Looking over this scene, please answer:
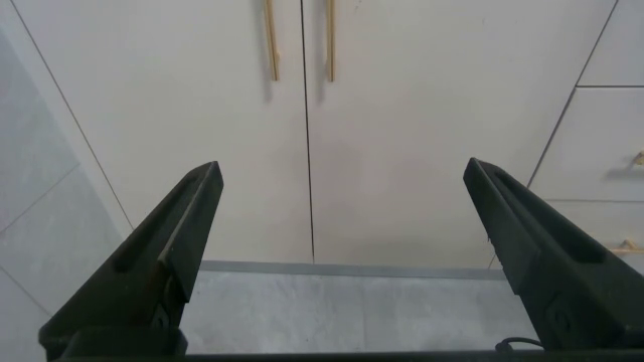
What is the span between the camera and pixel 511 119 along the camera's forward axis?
1.715ft

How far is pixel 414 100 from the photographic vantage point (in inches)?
20.10

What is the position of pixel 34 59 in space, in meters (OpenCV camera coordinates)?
(-0.441, -0.193, 0.500)

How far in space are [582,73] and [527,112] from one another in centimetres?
8.3

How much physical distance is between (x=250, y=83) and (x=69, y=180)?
15.32 inches

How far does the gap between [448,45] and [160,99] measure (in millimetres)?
448

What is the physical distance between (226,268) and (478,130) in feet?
2.256

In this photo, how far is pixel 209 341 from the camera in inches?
29.26

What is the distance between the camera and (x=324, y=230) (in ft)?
2.302

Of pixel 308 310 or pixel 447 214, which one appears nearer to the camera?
pixel 447 214

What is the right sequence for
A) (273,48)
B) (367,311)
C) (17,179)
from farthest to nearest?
(367,311) → (17,179) → (273,48)

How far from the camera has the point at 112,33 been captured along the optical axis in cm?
46.9

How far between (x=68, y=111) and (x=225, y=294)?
1.716 feet

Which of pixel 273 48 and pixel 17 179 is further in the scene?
pixel 17 179

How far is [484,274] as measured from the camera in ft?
2.744

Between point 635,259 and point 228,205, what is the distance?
0.898 m

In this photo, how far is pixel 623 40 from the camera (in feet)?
1.457

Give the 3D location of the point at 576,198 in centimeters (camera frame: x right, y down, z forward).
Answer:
(48.2, 2.5, 61.4)

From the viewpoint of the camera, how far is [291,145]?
0.572m

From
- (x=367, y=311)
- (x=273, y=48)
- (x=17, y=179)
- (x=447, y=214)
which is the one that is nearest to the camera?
(x=273, y=48)

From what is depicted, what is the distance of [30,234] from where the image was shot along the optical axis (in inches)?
20.86

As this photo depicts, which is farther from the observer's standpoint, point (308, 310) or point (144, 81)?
point (308, 310)

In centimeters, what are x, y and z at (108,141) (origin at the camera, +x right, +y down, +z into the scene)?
(-38.1, -7.9, 58.3)
